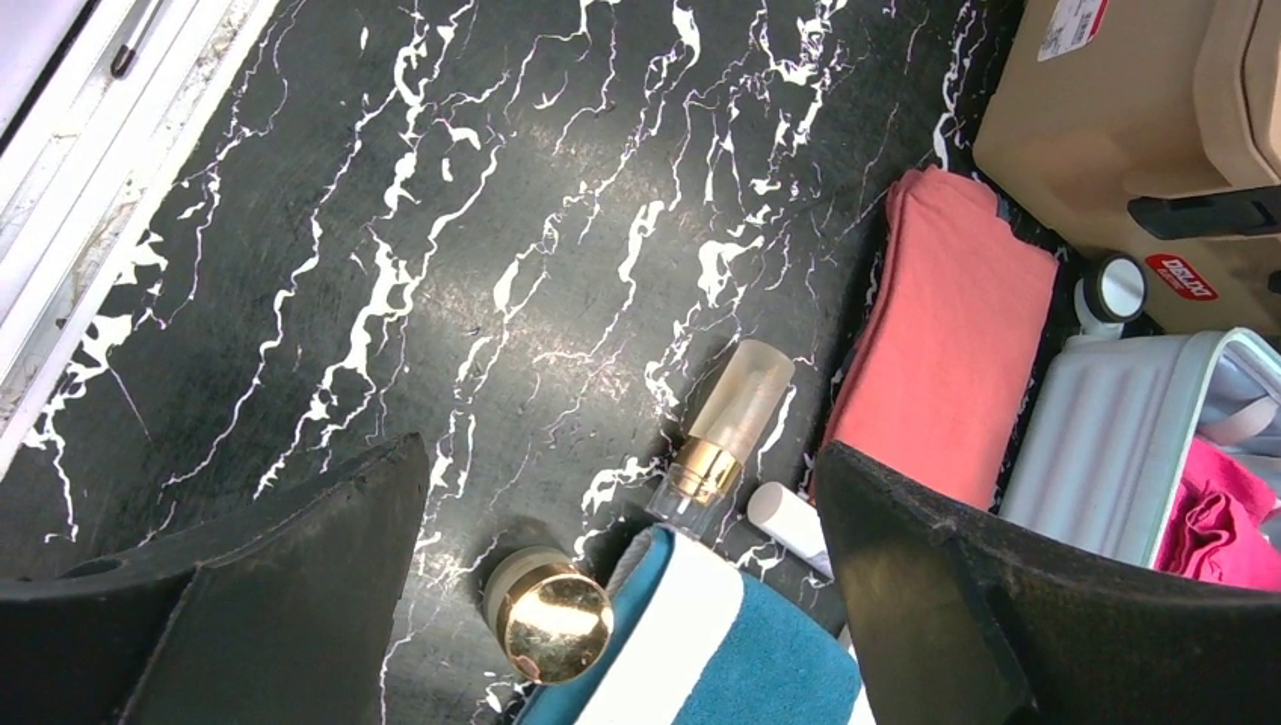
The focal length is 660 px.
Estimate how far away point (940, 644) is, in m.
0.089
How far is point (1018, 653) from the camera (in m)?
0.072
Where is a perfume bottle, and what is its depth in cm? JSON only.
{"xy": [731, 422], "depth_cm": 37.2}
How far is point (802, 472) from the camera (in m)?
0.435
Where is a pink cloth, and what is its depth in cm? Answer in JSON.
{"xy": [935, 384], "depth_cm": 45.7}
